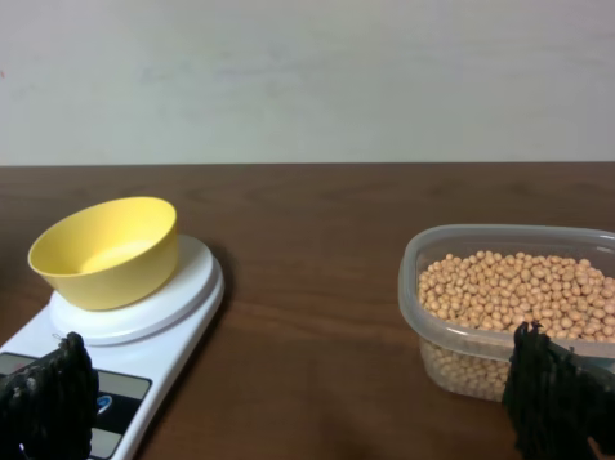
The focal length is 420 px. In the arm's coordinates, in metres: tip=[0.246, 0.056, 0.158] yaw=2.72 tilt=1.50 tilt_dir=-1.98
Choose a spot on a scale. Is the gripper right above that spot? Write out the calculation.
Scale: pixel (164, 309)
Going straight down, the gripper lands: below the picture
Error right in the picture ~ -0.117 m
Error up in the picture ~ 0.182 m
Picture right, in the arm's axes = (cos(yaw), sin(yaw)) = (cos(2.72), sin(2.72)) = (-0.912, 0.409)
Picture up, in the arm's axes = (-sin(yaw), cos(yaw)) = (-0.409, -0.912)
Move = error right * picture right + error up * picture up = -0.117 * (-0.912, 0.409) + 0.182 * (-0.409, -0.912) = (0.032, -0.214) m
New position = tip + move = (0.246, 0.056) + (0.032, -0.214) = (0.278, -0.158) m
Length of the move = sqrt(0.032**2 + (-0.214)**2) = 0.216 m
Lined up (within 0.02 m)? 0.216 >= 0.02, so no
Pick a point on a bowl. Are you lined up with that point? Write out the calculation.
Bowl: pixel (106, 251)
Going straight down, the gripper lands: below the picture
Error right in the picture ~ -0.189 m
Error up in the picture ~ 0.258 m
Picture right, in the arm's axes = (cos(yaw), sin(yaw)) = (cos(2.72), sin(2.72)) = (-0.912, 0.409)
Picture up, in the arm's axes = (-sin(yaw), cos(yaw)) = (-0.409, -0.912)
Move = error right * picture right + error up * picture up = -0.189 * (-0.912, 0.409) + 0.258 * (-0.409, -0.912) = (0.067, -0.313) m
New position = tip + move = (0.246, 0.056) + (0.067, -0.313) = (0.313, -0.257) m
Length of the move = sqrt(0.067**2 + (-0.313)**2) = 0.320 m
Lined up (within 0.02 m)? 0.320 >= 0.02, so no
